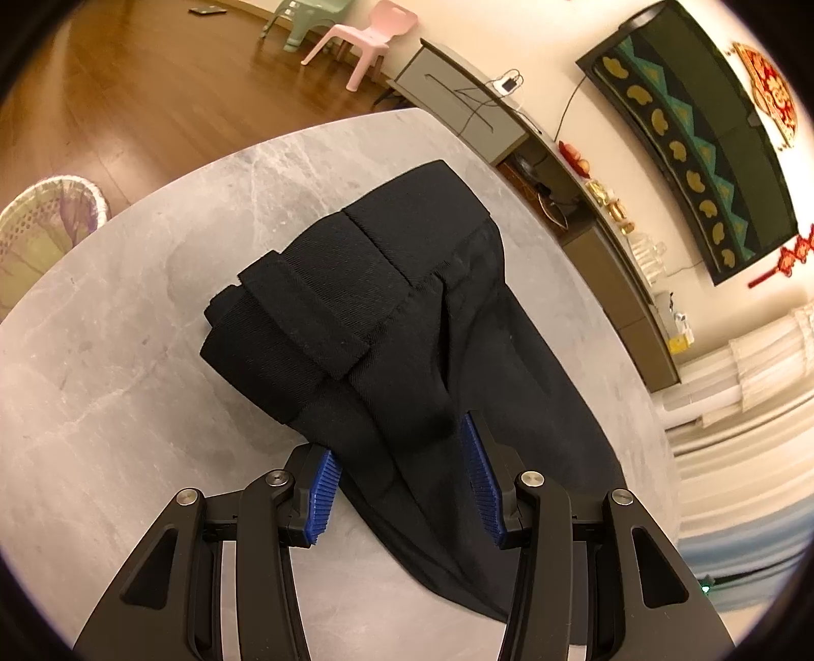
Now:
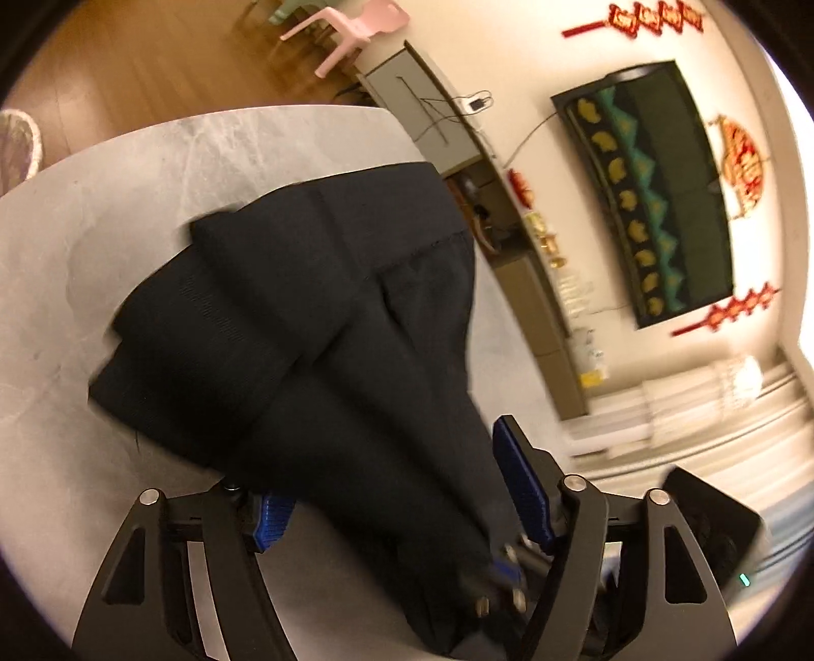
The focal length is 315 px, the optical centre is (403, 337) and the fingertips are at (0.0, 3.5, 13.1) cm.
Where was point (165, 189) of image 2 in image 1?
[238, 207]
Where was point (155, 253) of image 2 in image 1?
[241, 256]
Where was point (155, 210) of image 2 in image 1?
[234, 224]
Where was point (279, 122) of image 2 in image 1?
[323, 139]
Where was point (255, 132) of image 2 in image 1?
[303, 151]
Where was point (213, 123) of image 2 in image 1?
[265, 150]
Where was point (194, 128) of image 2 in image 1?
[250, 157]
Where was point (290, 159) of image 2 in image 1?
[340, 167]
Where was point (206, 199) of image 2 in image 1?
[274, 210]
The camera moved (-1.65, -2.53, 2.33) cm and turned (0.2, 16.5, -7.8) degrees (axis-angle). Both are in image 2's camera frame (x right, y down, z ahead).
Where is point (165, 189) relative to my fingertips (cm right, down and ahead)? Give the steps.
Same point in image 1: (238, 207)
Lens distortion: too large to triangulate
Depth by eye ≈ 12.3 cm
Right of the camera ≈ -13.2 cm
Down from the camera ≈ -8.2 cm
From the fingertips = (right, down, depth) - fingertips = (-13.2, -8.2, 12.3) - (0.0, 3.5, 13.1) = (-13.2, -11.7, -0.8) cm
Would the fingertips close on that exact spot? no
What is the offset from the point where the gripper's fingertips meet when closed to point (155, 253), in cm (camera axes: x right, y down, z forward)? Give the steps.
Same point in image 1: (241, 256)
Lens distortion: too large to triangulate
Depth by eye ≈ 11.7 cm
Right of the camera ≈ -12.3 cm
Down from the camera ≈ -4.2 cm
From the fingertips = (right, down, depth) - fingertips = (-12.3, -4.2, 11.7) - (0.0, 3.5, 13.1) = (-12.3, -7.7, -1.4) cm
Would the fingertips close on that exact spot? no
